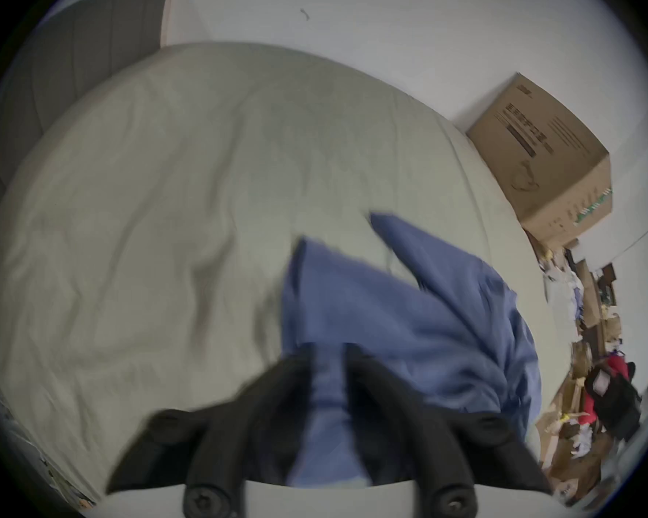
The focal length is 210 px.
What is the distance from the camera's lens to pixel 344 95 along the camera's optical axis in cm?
36.1

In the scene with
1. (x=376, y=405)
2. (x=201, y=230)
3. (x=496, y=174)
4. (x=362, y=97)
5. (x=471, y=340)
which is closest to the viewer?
(x=376, y=405)

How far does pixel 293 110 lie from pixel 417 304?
0.317 meters

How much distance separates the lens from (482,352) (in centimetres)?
18.5

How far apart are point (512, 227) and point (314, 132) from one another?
0.597 m

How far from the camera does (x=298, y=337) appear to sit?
0.142 meters

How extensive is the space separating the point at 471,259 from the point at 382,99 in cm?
49.1

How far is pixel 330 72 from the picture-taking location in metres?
0.435

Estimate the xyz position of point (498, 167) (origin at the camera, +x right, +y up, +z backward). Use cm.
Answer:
(74.1, 38.9, -61.9)

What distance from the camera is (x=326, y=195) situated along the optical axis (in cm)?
21.1

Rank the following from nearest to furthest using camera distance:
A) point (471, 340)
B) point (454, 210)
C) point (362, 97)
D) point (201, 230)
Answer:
point (201, 230) → point (471, 340) → point (454, 210) → point (362, 97)

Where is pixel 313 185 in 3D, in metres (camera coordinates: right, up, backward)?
(-0.012, 0.077, -0.210)

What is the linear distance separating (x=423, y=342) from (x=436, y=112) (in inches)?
39.71

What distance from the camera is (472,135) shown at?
2.467 feet

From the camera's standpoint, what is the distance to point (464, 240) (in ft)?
0.913

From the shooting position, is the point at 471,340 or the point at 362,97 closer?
the point at 471,340

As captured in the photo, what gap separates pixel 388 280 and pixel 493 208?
474mm

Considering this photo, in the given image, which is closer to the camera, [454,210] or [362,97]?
[454,210]

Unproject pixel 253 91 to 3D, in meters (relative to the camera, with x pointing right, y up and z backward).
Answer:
(-0.120, 0.279, -0.261)

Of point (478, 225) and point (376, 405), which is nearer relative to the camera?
point (376, 405)

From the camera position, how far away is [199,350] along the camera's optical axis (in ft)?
0.384

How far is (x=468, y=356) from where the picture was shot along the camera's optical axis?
17.0cm

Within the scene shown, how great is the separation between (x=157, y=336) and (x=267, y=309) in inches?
3.37
